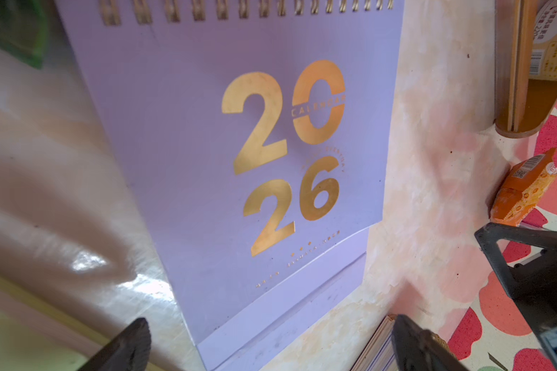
Query: Need to align with the lavender calendar near (242, 81): what's my horizontal and vertical correction? Round it. Reply in plain English.
Result: To line the gripper up with the lavender calendar near (242, 81), it should move 1 cm left and 8 cm up.
Query: Distance of the lavender calendar near (242, 81) from the lens? Round it. Reply in plain English.
Result: The lavender calendar near (242, 81) lies at roughly 9 cm from the camera.
